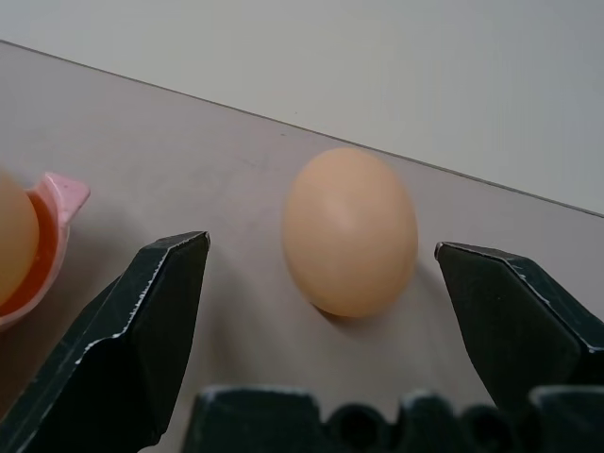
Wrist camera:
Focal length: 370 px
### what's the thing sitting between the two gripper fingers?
A light brown egg

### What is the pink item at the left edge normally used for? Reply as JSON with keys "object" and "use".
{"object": "small pink cup or holder", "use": "holding a small item"}

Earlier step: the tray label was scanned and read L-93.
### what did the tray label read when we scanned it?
The tray label read L-93.

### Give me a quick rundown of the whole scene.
A brown egg sits on a plain grey surface between two dark gripper fingers. At the left edge, another rounded, egg-like object rests in a pink holder with an orange-red inside. Behind the surface is a plain pale area.

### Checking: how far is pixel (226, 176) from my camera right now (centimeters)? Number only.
13.4

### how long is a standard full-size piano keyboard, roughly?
A full 88-key piano keyboard is roughly 1.2 m long.

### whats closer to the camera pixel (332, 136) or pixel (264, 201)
pixel (264, 201)

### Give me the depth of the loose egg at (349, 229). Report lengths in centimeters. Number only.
9.6

